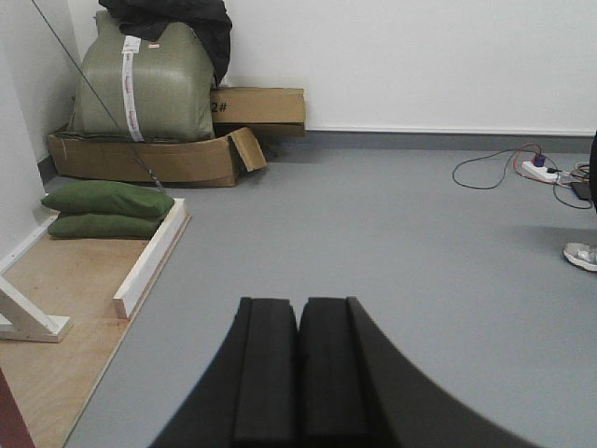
Q: how far is the spot at 366,48 from the spot at 44,371 in real life
Report lengths in feet. Reply in plain English.
A: Best guess: 6.7 ft.
Q: How far is the spot at 377,319 from me, looking through this camera? Report lengths in feet. Reply in plain English.
A: That's 4.6 ft.
Q: What distance is the spot at 145,278 from the camera at? Report lengths in feet. Reply in plain English.
A: Around 5.1 ft.
